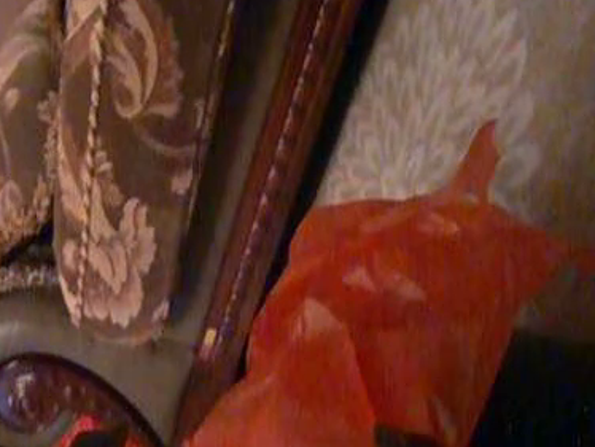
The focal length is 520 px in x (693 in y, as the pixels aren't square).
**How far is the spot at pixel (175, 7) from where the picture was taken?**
0.654 m

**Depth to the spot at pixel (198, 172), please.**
0.757 m

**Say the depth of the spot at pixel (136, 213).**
0.754 m

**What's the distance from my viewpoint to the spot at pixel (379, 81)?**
0.864 m

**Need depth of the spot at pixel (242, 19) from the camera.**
0.761 m

